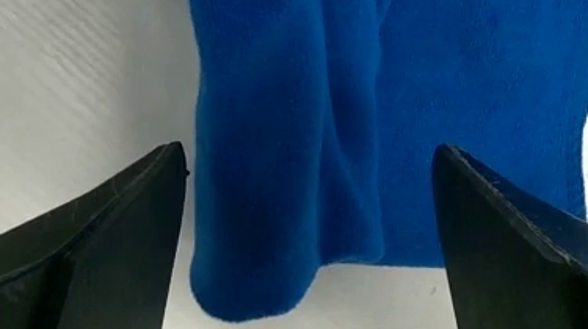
Should the hand be moved left or right to match up with the blue towel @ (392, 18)?
A) right
B) left
A)

Report the distance the blue towel lies ahead of the fingertips along the gripper's heading.
A) 156 millimeters
B) 78 millimeters
C) 110 millimeters
D) 55 millimeters
D)

